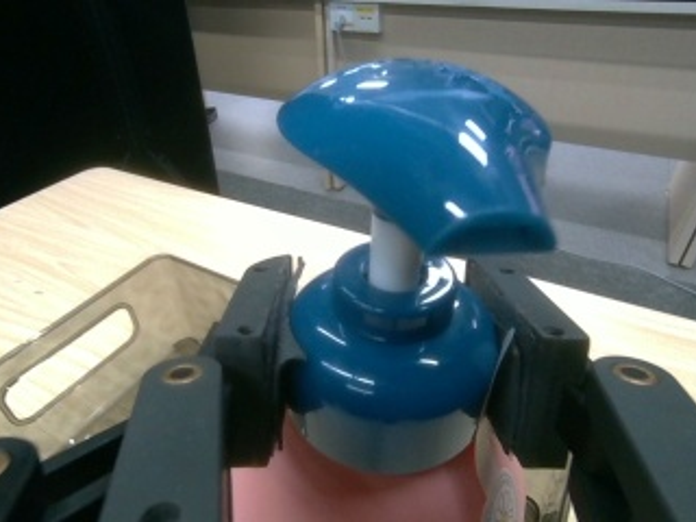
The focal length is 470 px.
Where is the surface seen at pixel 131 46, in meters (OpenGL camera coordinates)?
(-0.600, 0.594, -1.286)

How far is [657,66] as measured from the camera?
1178 millimetres

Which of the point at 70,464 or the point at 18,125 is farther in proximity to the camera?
the point at 18,125

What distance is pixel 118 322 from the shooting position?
0.37 m

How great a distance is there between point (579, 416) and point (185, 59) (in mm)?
1418

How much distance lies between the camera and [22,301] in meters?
0.39

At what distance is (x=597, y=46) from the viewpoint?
3.989ft

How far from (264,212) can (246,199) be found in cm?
148.0

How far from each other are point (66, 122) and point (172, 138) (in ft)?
0.98

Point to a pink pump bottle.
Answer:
[407, 327]

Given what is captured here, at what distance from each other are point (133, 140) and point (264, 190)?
640 millimetres

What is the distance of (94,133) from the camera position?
1316mm

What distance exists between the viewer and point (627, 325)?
1.141 ft

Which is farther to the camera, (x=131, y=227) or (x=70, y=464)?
(x=131, y=227)

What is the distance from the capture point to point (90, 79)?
49.70 inches

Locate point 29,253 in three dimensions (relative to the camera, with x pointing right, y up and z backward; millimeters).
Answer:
(-311, 7, -450)

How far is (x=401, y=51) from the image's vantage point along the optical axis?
1467 millimetres

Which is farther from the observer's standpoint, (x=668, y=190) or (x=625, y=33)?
(x=668, y=190)
